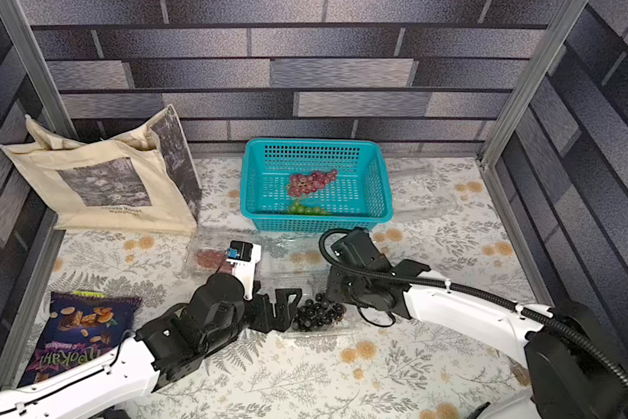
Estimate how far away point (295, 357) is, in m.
0.878
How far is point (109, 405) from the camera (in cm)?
52.3
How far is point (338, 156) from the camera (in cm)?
115.3
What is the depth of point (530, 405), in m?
0.515
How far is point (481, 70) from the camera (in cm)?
106.9
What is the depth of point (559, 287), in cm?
97.7
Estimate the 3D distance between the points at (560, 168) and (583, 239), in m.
0.170
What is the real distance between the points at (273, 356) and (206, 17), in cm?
74.7
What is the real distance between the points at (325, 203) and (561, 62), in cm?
62.7
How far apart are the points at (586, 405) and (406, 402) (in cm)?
43.3
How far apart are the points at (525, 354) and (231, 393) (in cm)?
55.4
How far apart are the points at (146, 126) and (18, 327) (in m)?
0.548
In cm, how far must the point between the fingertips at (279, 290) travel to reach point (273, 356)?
17.8
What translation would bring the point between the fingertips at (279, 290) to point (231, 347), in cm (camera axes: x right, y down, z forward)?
-9.6, 14.0, 10.0
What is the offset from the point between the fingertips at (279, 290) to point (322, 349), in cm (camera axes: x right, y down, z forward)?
9.2, 14.4, 9.9
